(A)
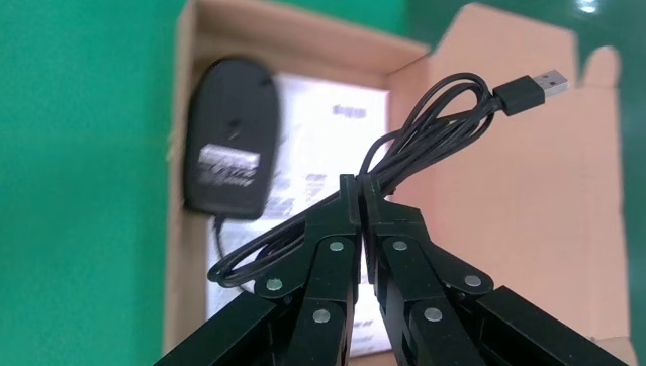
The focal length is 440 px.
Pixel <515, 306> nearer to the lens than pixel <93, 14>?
yes
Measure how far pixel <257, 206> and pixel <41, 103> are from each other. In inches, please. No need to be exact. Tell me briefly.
Between pixel <257, 206> and pixel <41, 103>, the distance is 6 inches.
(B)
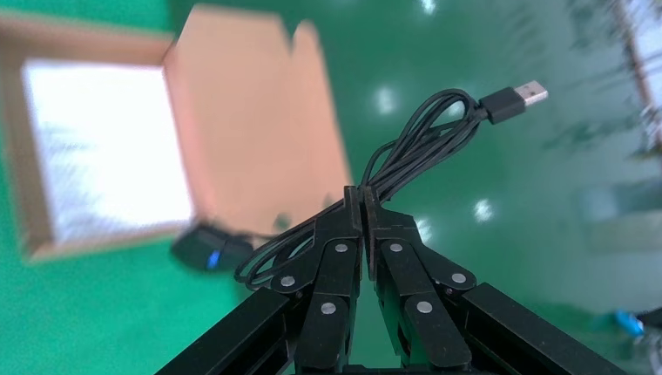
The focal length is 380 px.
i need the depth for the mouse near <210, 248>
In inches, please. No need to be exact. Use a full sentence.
From where the picture was taken, the mouse near <210, 248> is about 19 inches away.
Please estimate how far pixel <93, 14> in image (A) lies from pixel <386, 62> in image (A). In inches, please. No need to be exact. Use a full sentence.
Taking depth into account, pixel <93, 14> in image (A) and pixel <386, 62> in image (A) are 8 inches apart.
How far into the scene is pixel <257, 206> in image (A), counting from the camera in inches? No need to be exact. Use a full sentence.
The camera is separated from pixel <257, 206> in image (A) by 12 inches.
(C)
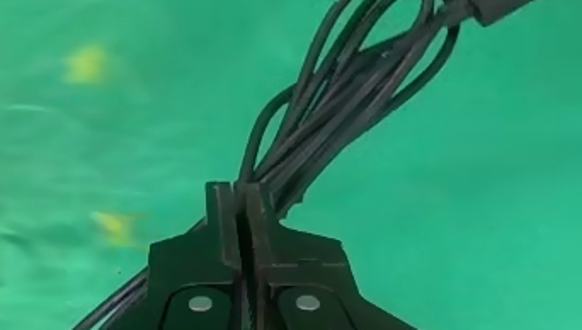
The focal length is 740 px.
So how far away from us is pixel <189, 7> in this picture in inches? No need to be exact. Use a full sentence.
Relative to the camera, pixel <189, 7> sits at a depth of 11 inches.
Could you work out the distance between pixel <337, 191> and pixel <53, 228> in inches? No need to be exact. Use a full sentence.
The actual distance between pixel <337, 191> and pixel <53, 228> is close to 5 inches.
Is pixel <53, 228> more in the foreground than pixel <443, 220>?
yes
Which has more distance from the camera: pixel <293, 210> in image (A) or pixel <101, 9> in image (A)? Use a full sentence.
Between pixel <101, 9> in image (A) and pixel <293, 210> in image (A), the object deeper in the scene is pixel <293, 210> in image (A).
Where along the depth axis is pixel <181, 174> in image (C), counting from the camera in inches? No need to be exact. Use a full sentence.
The distance from the camera to pixel <181, 174> in image (C) comes out to 11 inches.
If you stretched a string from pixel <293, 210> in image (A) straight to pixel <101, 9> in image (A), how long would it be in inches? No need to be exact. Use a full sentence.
A string stretched from pixel <293, 210> in image (A) to pixel <101, 9> in image (A) would measure 7 inches.
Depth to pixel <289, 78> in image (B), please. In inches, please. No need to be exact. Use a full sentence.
The range from the camera to pixel <289, 78> in image (B) is 24 inches.
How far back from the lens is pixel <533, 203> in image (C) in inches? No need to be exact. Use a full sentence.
Pixel <533, 203> in image (C) has a depth from the camera of 14 inches.
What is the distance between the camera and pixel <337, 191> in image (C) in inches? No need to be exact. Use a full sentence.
The distance between the lens and pixel <337, 191> in image (C) is 12 inches.
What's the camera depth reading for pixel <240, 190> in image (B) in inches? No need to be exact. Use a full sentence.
Pixel <240, 190> in image (B) lies at roughly 21 inches from the camera.
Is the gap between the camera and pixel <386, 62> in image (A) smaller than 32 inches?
yes
